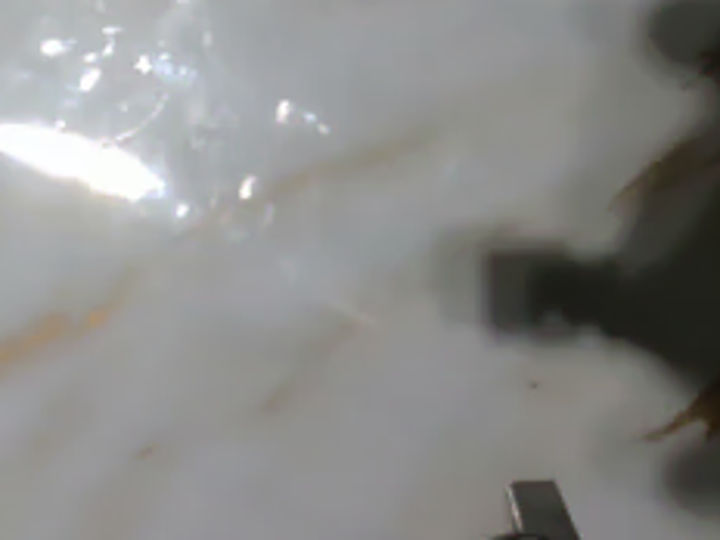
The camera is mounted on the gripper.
### Checking: how far is the point at (17, 346) from my camera right now? (Unit: mm)
About 457 millimetres

### How far does the camera sit from the point at (169, 293)? (Unit: mm)
About 456 millimetres

### Report the depth value at the point at (715, 91). (Unit: mm)
About 451 millimetres

### How far off is the point at (529, 225) from whoever took this picture? (Unit: mm)
About 455 millimetres

### How far back from the lens is the point at (1, 352)? (Unit: mm)
About 457 millimetres

### Between the point at (1, 352) and the point at (169, 293), what's the distance? (Unit: mm)
About 57 millimetres

### Does the gap between the lens and the point at (482, 107) exceed 200 millimetres? Write 1 for yes and 0 for no.
1

